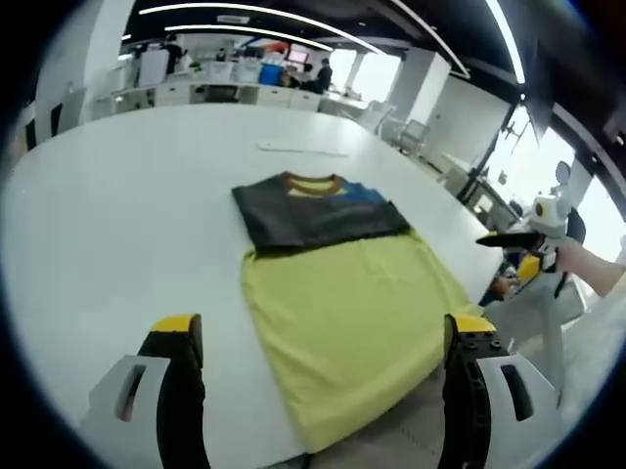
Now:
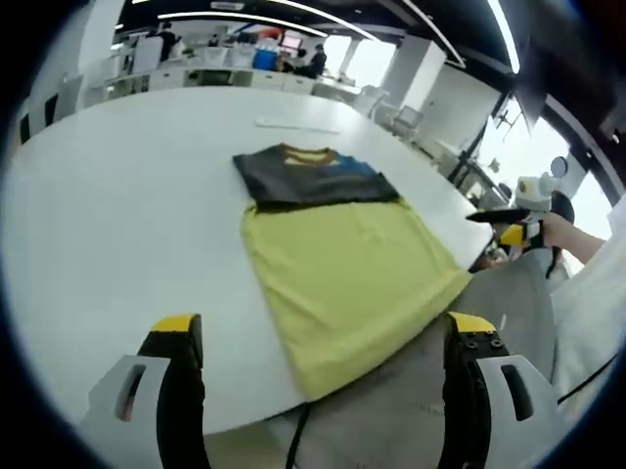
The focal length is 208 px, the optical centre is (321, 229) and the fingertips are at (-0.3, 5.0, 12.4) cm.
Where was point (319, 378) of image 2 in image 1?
[321, 432]
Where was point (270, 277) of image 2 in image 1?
[271, 334]
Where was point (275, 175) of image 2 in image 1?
[276, 211]
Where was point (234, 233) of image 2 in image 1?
[232, 279]
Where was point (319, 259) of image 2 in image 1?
[323, 310]
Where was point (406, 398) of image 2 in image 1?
[409, 442]
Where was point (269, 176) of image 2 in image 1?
[270, 213]
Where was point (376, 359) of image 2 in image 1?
[380, 409]
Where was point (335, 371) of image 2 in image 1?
[338, 425]
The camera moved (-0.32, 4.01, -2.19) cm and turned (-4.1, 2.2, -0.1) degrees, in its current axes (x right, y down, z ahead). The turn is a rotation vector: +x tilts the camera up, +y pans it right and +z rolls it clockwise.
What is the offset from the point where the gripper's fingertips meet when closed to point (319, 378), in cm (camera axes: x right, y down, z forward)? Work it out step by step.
Match in image 1: (321, 432)
Lens distortion: too large to triangulate
Depth ≈ 15.5 cm
Right of the camera ≈ -0.2 cm
Down from the camera ≈ 13.7 cm
From the fingertips = (right, down, depth) - fingertips = (-0.2, 13.7, 15.5) - (-0.3, 5.0, 12.4) = (0.1, 8.7, 3.1) cm
Between the fingers? no
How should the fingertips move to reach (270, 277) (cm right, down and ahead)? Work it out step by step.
Match in image 1: (271, 334)
Lens distortion: too large to triangulate
Depth ≈ 21.6 cm
Right of the camera ≈ -5.5 cm
Down from the camera ≈ 5.1 cm
From the fingertips = (right, down, depth) - fingertips = (-5.5, 5.1, 21.6) - (-0.3, 5.0, 12.4) = (-5.2, 0.1, 9.2) cm
Between the fingers? no
